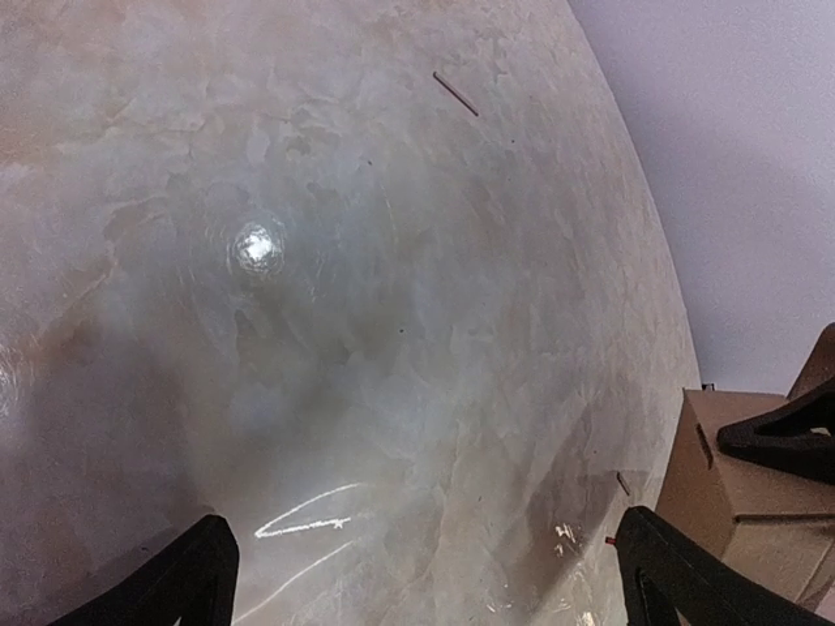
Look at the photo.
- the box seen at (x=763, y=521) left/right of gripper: right
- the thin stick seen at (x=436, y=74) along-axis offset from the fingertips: 18.0 cm
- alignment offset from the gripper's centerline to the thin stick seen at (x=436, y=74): right 0.8 cm and up 10.2 cm
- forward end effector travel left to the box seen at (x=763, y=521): 0.8 cm
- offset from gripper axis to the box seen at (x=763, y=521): right 11.4 cm and down 2.5 cm
